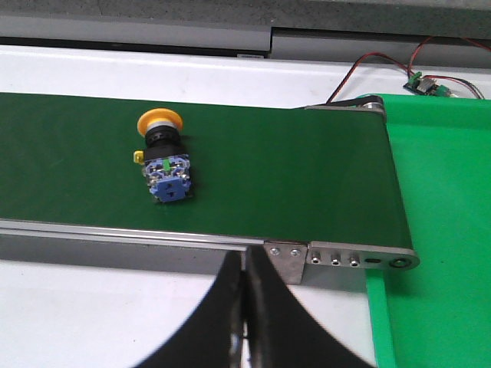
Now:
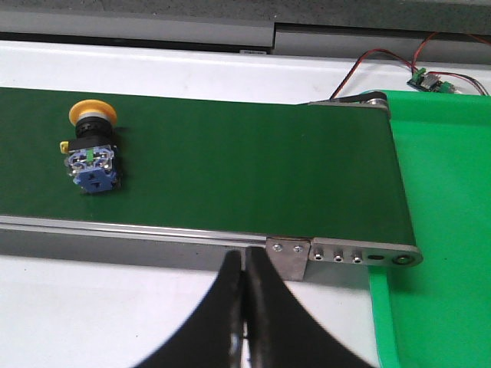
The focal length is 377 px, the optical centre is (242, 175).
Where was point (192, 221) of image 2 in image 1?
[189, 225]
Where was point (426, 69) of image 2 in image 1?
[422, 73]
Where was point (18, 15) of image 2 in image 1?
[15, 20]
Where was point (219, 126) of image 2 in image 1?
[216, 130]
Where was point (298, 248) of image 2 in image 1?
[295, 252]
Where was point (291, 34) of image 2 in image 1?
[288, 38]
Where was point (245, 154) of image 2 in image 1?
[242, 158]
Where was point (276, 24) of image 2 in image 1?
[273, 28]
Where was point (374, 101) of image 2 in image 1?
[370, 105]
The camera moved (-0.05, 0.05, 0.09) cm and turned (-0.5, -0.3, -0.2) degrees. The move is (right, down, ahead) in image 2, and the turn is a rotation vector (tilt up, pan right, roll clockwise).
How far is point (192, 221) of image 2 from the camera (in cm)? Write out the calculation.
Match in image 1: (189, 225)
Lens distortion: small
Corrected for the turn = (189, 225) rotated by (0.5, 0.3, 0.2) degrees = (191, 221)
Shift in x = 191 - 192 = -1 px, too small to triangulate
Estimated depth ≈ 29.0 cm
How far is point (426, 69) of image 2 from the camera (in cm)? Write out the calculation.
Match in image 1: (422, 73)
Lens distortion: small
Corrected for the turn = (422, 73) rotated by (0.5, 0.3, 0.2) degrees = (425, 70)
Shift in x = 425 - 426 = -1 px, too small to triangulate
Estimated depth ≈ 52.2 cm
